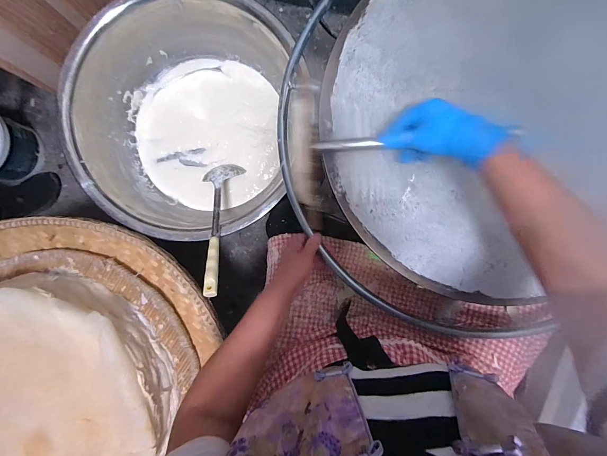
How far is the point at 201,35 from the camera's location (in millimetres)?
736

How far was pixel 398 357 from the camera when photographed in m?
0.403

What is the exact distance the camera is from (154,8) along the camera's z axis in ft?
2.197

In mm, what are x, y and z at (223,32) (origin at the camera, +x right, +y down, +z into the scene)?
(-197, -481, 722)

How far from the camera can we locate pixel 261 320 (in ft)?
1.390

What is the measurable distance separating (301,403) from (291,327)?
23.7cm

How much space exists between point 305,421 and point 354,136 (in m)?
0.386

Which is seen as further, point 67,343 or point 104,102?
point 104,102

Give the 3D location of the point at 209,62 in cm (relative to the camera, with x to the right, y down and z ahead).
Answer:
(-25.3, -44.5, 78.9)

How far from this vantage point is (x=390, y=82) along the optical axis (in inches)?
18.28

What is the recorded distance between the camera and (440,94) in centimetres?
46.4

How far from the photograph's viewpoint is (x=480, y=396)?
0.805ft

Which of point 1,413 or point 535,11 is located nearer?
point 535,11

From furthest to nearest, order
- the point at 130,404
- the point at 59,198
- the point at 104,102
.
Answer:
the point at 59,198, the point at 104,102, the point at 130,404

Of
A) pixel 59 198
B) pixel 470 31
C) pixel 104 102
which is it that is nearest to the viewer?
pixel 470 31

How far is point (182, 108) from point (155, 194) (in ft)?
0.794

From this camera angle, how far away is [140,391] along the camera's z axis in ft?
1.803

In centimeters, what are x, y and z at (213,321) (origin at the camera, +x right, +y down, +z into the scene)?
(-19.0, 19.8, 62.3)

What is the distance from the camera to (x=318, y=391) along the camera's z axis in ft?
0.925

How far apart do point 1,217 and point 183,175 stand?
0.668 metres

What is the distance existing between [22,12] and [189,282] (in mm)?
631

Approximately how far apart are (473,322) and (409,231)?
0.885ft

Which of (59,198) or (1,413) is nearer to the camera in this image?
(1,413)
